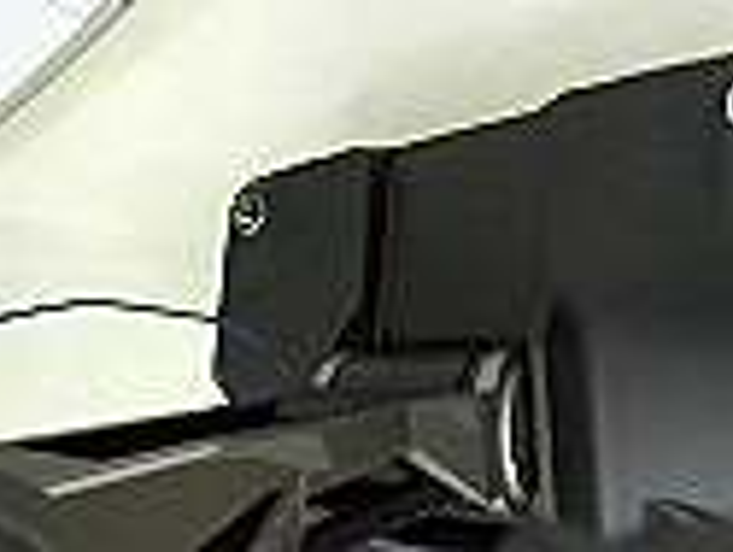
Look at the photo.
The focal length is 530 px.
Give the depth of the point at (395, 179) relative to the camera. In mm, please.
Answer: 623 millimeters
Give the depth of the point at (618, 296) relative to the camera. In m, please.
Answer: 0.415 meters
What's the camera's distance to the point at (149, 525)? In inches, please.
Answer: 7.1 inches
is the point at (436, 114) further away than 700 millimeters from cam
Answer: yes
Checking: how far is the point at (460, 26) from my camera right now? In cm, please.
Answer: 84.6 centimeters
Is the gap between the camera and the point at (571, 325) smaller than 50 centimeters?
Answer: yes
